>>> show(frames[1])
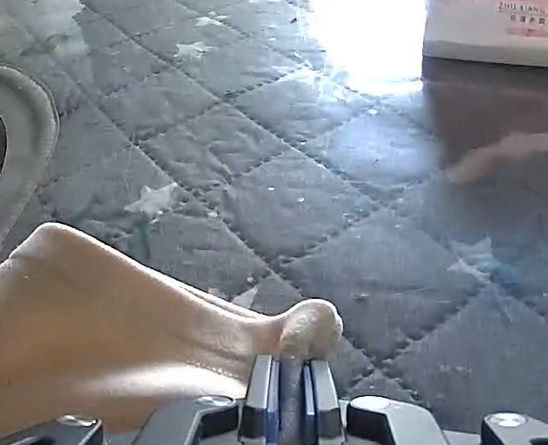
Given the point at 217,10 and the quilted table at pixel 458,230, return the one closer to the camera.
The quilted table at pixel 458,230 is the nearer one.

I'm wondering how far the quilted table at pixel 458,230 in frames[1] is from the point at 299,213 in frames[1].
Straight line: 6.1 cm.

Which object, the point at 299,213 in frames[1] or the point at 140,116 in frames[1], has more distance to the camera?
The point at 140,116 in frames[1], I'd say.

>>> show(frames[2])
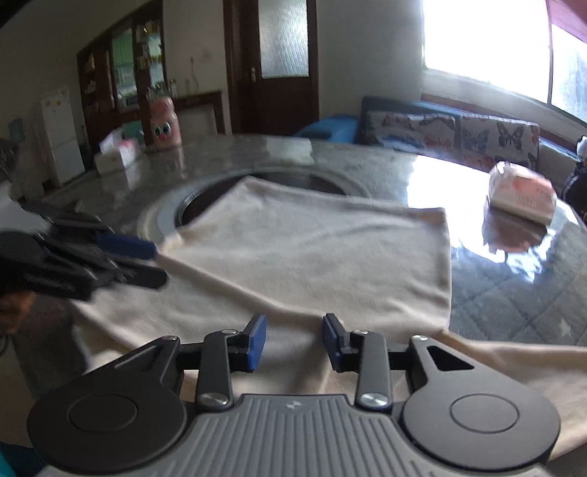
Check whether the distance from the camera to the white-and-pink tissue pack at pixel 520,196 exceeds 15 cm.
Yes.

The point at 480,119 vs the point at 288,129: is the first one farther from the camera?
No.

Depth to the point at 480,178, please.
I'd say 44.2 cm.

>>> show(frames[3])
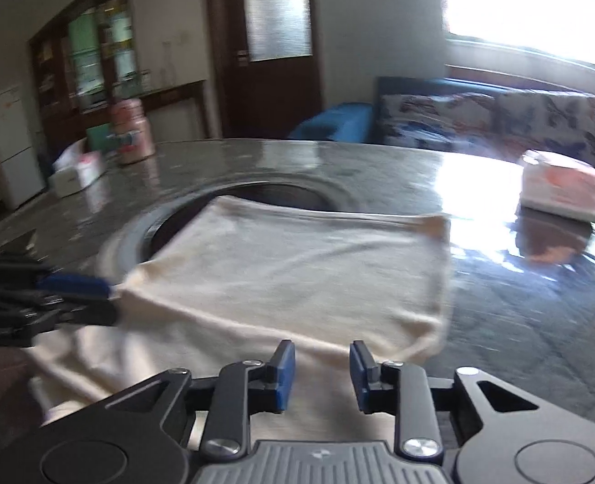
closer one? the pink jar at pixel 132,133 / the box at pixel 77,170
It's the box.

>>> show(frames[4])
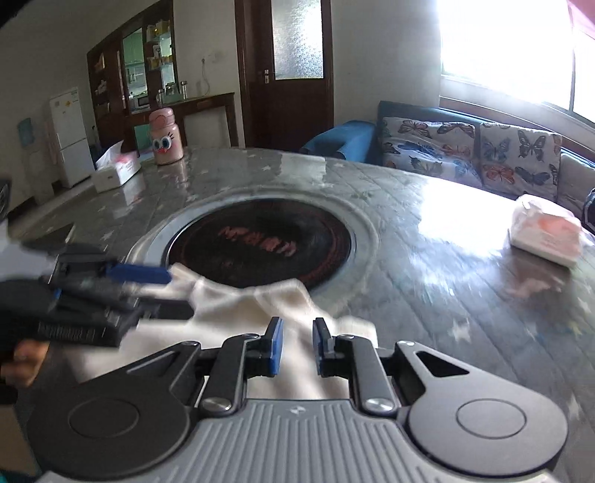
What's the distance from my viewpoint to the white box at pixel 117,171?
Roughly 52.4 cm from the viewpoint.

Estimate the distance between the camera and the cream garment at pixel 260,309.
The depth is 20.4 cm.

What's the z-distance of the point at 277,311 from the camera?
Approximately 20.3 cm.

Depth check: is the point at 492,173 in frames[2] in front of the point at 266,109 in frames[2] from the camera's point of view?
Yes.

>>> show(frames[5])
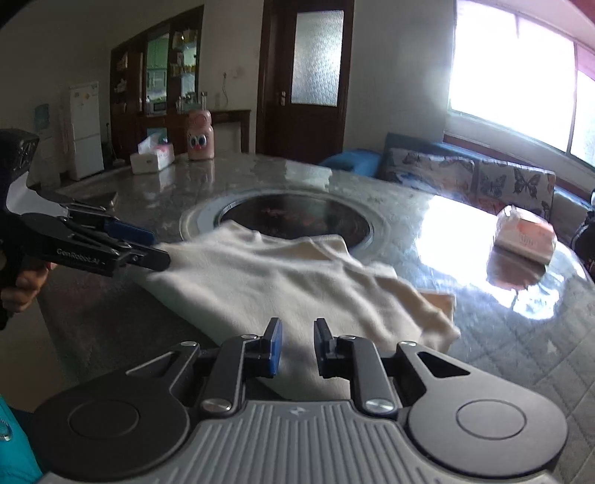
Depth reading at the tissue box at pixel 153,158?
Its depth is about 61.1 cm.

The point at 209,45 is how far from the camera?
The point at 209,45 sits about 216.1 cm away.

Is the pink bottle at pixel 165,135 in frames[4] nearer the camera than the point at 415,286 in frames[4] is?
No.

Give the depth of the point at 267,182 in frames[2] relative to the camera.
Maybe 38.7 cm.

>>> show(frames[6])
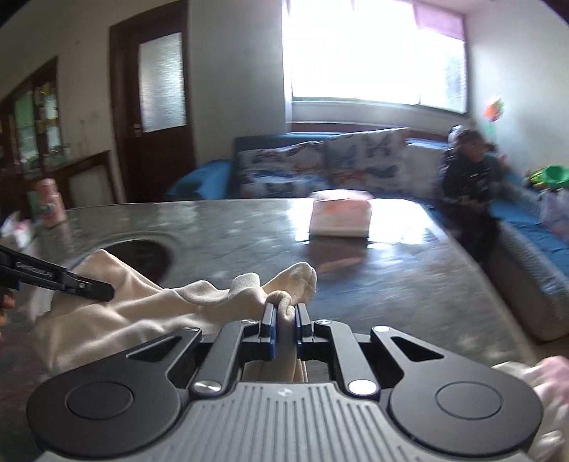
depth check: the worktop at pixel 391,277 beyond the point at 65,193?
No.

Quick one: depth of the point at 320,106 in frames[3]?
Somewhere near 207.8 cm.

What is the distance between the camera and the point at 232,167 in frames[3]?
About 56.6 cm.

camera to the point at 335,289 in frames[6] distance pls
Depth: 32.8 cm.

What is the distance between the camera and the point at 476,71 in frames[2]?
Maybe 166.8 cm.

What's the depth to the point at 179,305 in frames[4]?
I'd estimate 17.3 cm.

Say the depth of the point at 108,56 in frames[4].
The camera is 259.0 cm from the point at 108,56 in frames[4].

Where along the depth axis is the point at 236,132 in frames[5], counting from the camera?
It's 239.7 cm away.

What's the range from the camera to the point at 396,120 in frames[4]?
The depth is 151.3 cm.

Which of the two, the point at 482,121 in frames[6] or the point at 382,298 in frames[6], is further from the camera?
I think the point at 482,121 in frames[6].

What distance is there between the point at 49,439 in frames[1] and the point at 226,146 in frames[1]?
~20.7 cm

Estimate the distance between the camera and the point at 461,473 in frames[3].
I'd say 4.4 cm.

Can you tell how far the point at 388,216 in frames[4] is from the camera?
Maybe 37.0 cm.

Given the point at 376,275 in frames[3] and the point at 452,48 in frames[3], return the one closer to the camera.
The nearer one is the point at 376,275 in frames[3].

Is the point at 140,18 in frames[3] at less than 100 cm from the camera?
No.

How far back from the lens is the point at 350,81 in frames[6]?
It's 228.7 cm away.

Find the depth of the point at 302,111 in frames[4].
212.4 cm, roughly.

